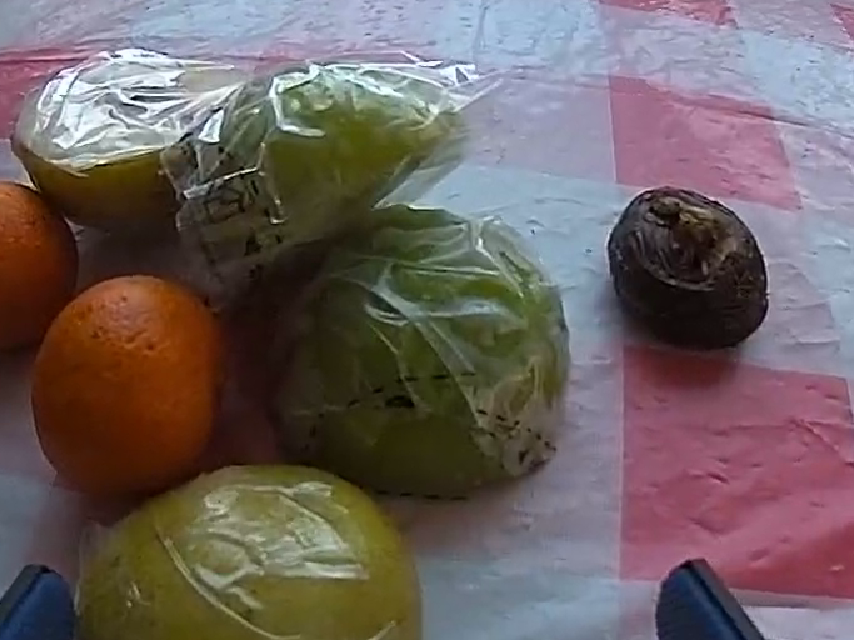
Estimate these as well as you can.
Placing cropped thumbnails of the dark fruit at [687, 268] and the bagged green fruit at [430, 351] side by side in their original left-to-right order, which would be at the left end, the dark fruit at [687, 268] or the bagged green fruit at [430, 351]?
The bagged green fruit
To tow the bagged green fruit at [430, 351] farther from the plastic-wrapped yellow-green fruit at [249, 611], which way should the robot drag it, right or left?
Right
If the plastic-wrapped yellow-green fruit at [249, 611] were stacked directly on top of the dark fruit at [687, 268], which way would the plastic-wrapped yellow-green fruit at [249, 611] have to shift sideways in the image: right or left?
Right
With y measured downward from the top of the image, whose center has the lower y number, the bagged green fruit at [430, 351] or the plastic-wrapped yellow-green fruit at [249, 611]?
The bagged green fruit
